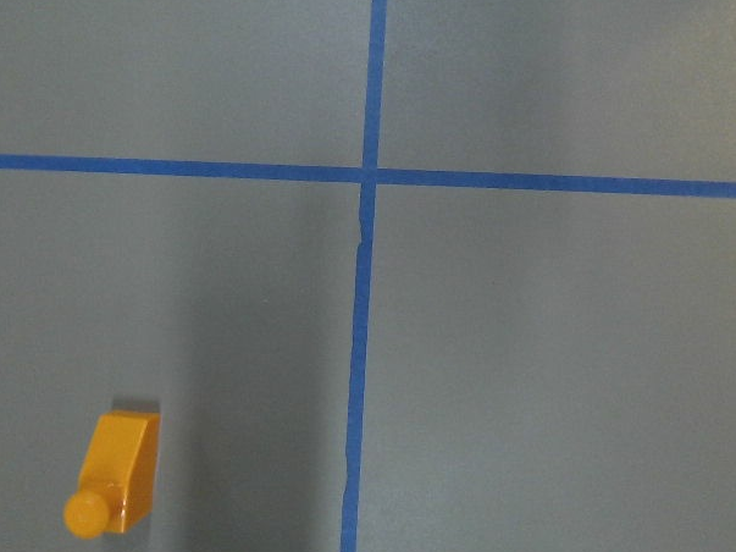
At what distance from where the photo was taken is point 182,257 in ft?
1.215

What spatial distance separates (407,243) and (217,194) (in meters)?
0.128

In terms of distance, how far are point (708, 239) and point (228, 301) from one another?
30.7 cm

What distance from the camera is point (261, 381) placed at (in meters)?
0.365

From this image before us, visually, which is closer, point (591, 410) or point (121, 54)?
point (591, 410)

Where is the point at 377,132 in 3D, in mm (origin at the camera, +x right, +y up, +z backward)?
(6, 93, -367)

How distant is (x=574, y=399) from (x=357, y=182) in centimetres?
19.5

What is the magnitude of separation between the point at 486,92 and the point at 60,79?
284mm

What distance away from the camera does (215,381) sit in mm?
366

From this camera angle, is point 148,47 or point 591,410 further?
point 148,47

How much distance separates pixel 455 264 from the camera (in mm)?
361

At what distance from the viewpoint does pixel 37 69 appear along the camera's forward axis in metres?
0.380

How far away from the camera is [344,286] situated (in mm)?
364

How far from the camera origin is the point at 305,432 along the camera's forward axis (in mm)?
362

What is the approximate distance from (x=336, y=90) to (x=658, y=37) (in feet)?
0.688

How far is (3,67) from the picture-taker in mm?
382

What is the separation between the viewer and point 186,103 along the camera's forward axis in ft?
1.228

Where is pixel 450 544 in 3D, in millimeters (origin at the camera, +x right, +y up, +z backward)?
(52, -168, -354)

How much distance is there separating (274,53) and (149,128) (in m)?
0.097

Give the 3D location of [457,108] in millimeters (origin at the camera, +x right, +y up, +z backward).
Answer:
(58, 109, -365)

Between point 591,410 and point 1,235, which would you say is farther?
point 1,235
